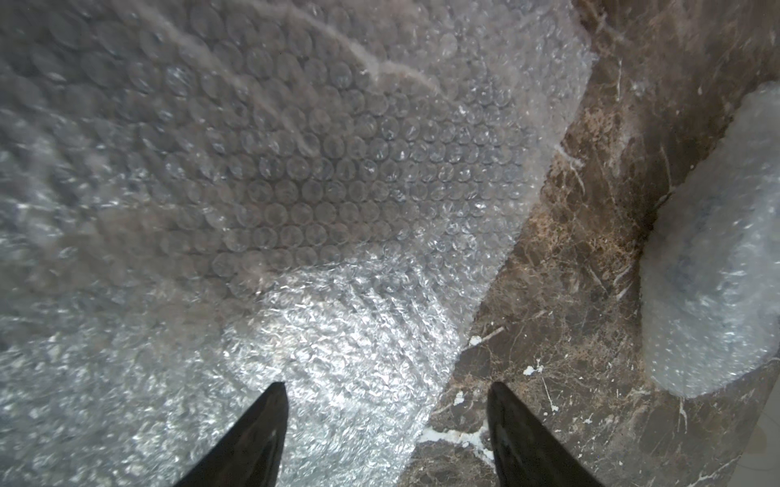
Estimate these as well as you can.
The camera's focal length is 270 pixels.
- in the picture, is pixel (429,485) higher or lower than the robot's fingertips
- Lower
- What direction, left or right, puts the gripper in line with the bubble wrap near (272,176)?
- Left
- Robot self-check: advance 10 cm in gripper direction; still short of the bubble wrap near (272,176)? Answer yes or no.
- No
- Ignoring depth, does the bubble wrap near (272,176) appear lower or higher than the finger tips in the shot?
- Higher
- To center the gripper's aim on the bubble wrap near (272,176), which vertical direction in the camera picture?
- Up
